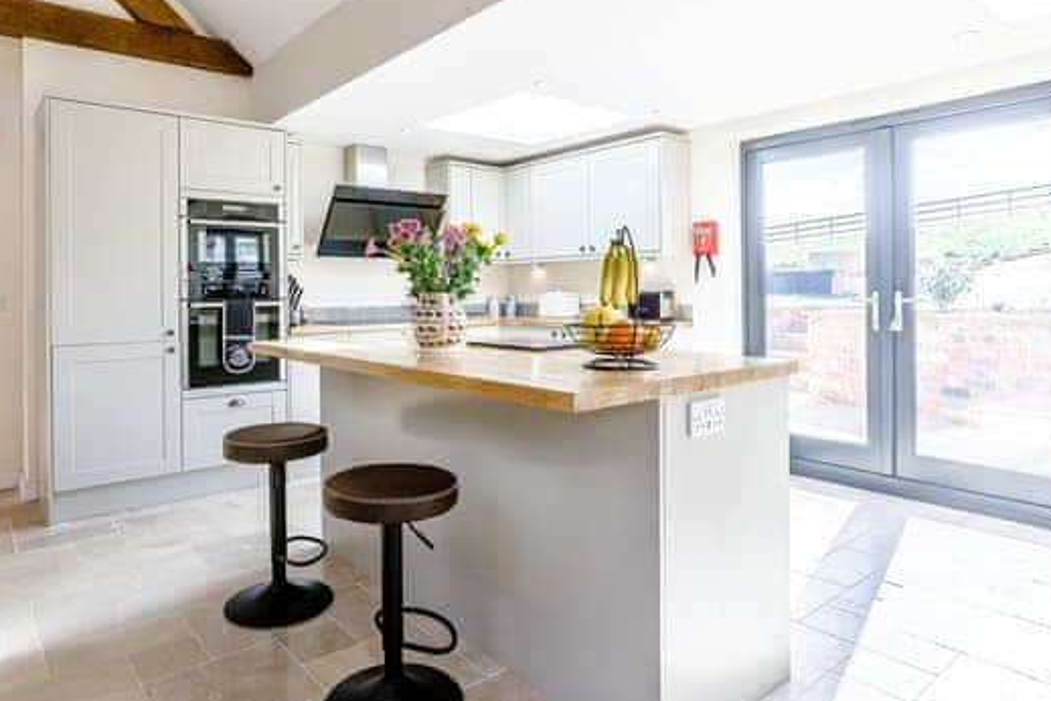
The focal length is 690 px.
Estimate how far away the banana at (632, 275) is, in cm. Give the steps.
Endpoints: (630, 244), (633, 304)
Actual span ≈ 17.5 cm
Span in the image = √((633 - 630)² + (304 - 244)²) = 60 px
Distance from the camera = focal length × actual span / span in the image = 690 × 17.5 / 60 = 201.2 cm
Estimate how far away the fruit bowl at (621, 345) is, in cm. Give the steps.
Endpoints: (569, 330), (674, 330)
Actual span ≈ 28.8 cm
Span in the image = 674 - 569 = 105 px
Distance from the camera = focal length × actual span / span in the image = 690 × 28.8 / 105 = 189.3 cm
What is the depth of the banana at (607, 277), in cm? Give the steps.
Endpoints: (610, 243), (605, 304)
Actual span ≈ 18.0 cm
Span in the image = √((610 - 605)² + (304 - 243)²) = 61 px
Distance from the camera = focal length × actual span / span in the image = 690 × 18.0 / 61 = 203.6 cm
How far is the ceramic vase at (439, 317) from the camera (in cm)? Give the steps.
Endpoints: (439, 292), (439, 349)
Actual span ≈ 21.8 cm
Span in the image = 349 - 292 = 57 px
Distance from the camera = focal length × actual span / span in the image = 690 × 21.8 / 57 = 263.9 cm
